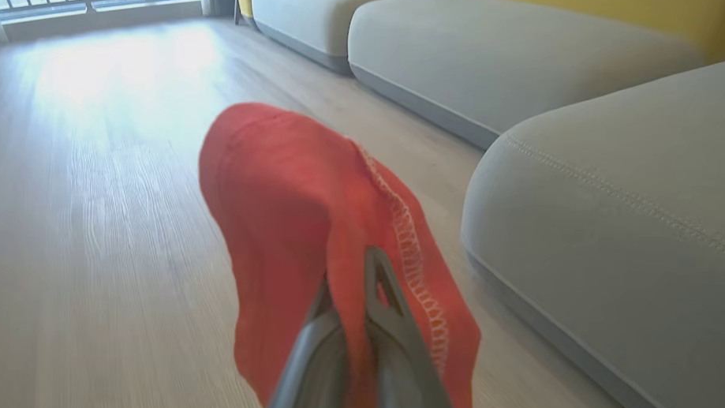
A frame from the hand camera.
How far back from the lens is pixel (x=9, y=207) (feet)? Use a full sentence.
The distance from the camera to pixel (x=9, y=207) is 3.5 feet.
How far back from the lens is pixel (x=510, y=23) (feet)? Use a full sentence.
The distance from the camera to pixel (x=510, y=23) is 3.7 feet.
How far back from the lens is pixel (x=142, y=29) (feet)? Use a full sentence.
The distance from the camera to pixel (x=142, y=29) is 9.2 feet.
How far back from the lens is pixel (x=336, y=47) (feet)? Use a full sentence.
The distance from the camera to pixel (x=336, y=47) is 5.8 feet.
